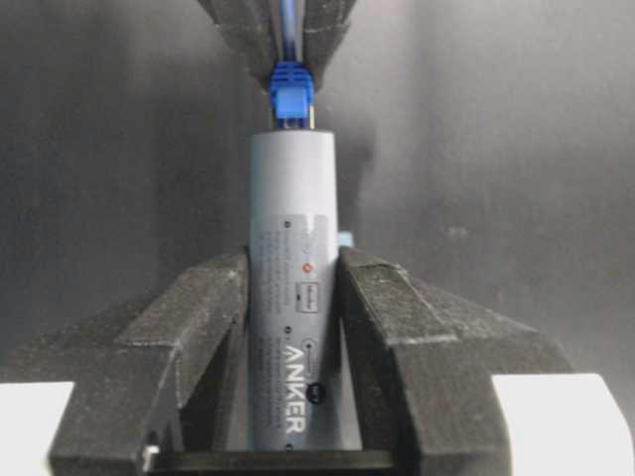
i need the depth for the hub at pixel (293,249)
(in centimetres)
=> Roughly 13.9 cm.
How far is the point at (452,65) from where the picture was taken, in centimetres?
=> 19.7 cm, roughly.
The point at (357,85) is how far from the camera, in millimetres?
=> About 197 mm from the camera.
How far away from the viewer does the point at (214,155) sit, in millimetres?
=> It's 196 mm away.
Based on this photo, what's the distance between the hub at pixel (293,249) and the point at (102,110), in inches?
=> Looks like 3.6 in.
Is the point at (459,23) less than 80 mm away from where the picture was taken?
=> nope
